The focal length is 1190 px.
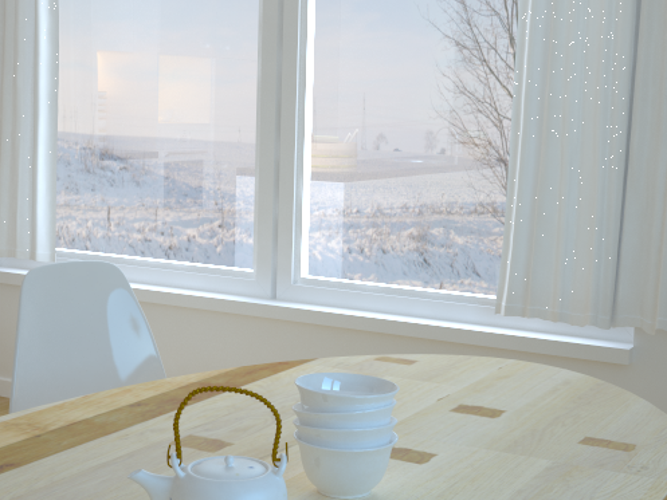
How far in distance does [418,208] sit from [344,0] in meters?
0.79

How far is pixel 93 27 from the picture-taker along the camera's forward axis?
4766 mm

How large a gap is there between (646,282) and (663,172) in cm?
34

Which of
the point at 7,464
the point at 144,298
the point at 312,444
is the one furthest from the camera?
the point at 144,298

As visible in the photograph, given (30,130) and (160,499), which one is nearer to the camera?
(160,499)

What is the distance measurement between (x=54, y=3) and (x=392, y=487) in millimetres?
3454

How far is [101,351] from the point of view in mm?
2788

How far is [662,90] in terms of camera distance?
356cm

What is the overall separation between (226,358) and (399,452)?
8.60 feet

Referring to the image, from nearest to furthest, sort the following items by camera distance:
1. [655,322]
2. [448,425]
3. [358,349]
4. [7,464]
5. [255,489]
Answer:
[255,489] → [7,464] → [448,425] → [655,322] → [358,349]

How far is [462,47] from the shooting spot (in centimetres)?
403

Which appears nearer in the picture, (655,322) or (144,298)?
(655,322)

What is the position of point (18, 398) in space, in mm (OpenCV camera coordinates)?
(-689, 325, 2604)

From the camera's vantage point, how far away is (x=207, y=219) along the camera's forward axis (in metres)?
4.59

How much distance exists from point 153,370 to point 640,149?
5.47 ft

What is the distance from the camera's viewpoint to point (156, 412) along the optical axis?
83.8 inches

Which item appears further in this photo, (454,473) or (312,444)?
(454,473)

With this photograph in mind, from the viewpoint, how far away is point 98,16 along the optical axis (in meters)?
4.75

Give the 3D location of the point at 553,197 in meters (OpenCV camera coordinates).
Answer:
(0.69, -0.16, 3.72)

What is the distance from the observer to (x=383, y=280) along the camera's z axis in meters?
4.26

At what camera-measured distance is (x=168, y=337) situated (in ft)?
15.2

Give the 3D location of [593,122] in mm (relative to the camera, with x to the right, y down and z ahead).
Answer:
(799, -391, 3635)

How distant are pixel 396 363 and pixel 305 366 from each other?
203 millimetres
